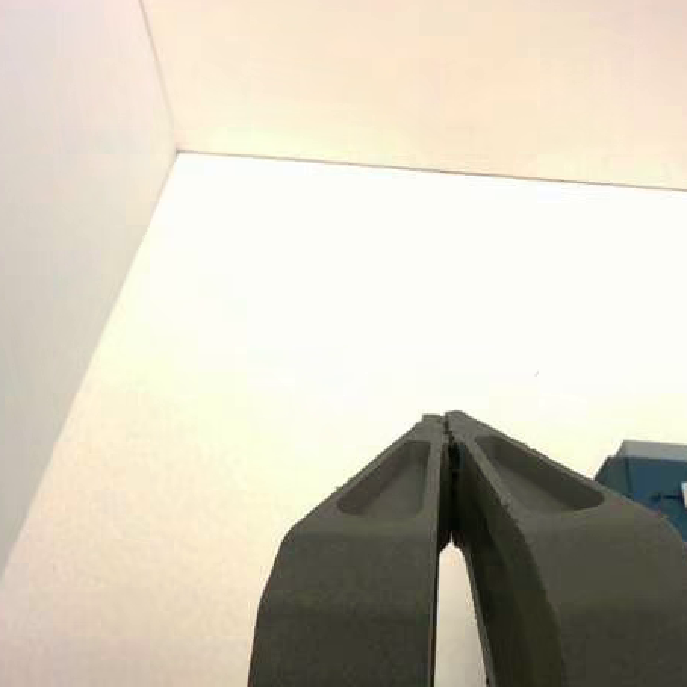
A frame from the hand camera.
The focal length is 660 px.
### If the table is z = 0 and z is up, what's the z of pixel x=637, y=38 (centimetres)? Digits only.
13.9

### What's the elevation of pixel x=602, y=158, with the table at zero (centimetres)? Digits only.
2.6

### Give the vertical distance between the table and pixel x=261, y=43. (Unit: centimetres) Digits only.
11.2

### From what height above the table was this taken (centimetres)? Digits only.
42.3

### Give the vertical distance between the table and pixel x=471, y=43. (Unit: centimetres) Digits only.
12.5

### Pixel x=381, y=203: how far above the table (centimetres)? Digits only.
0.0

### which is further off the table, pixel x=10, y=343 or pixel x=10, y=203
pixel x=10, y=203

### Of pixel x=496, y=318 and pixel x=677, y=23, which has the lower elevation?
pixel x=496, y=318

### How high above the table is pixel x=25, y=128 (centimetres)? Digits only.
16.6

